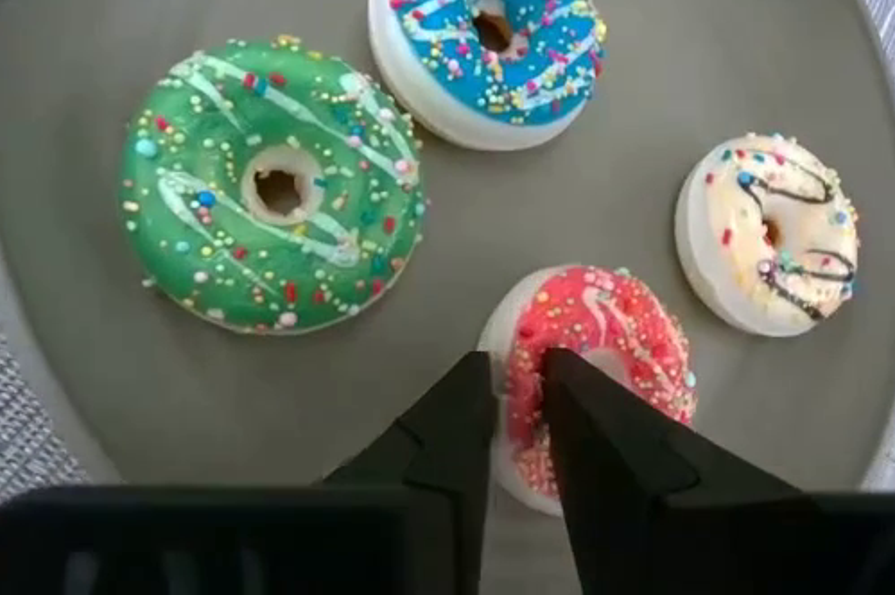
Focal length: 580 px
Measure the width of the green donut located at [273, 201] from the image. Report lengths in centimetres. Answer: 4.6 cm wide.
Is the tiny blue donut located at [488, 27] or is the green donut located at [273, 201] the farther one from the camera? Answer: The tiny blue donut is farther.
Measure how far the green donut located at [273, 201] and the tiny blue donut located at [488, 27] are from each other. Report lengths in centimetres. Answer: 6.0 cm or so.
